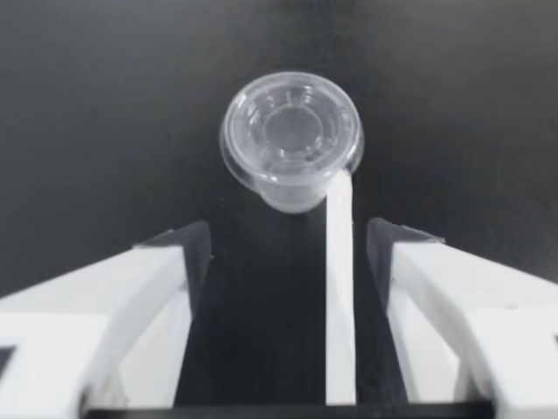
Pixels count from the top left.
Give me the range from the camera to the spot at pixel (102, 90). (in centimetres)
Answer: Looks like 19.5 cm.
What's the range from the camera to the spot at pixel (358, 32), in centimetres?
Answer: It's roughly 20.2 cm from the lens.
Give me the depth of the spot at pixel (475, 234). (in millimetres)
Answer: It's roughly 164 mm from the lens.
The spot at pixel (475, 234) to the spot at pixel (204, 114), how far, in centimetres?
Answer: Looks like 9.5 cm.
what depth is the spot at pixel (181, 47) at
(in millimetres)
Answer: That's 202 mm.
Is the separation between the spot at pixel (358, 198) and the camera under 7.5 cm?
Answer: No.
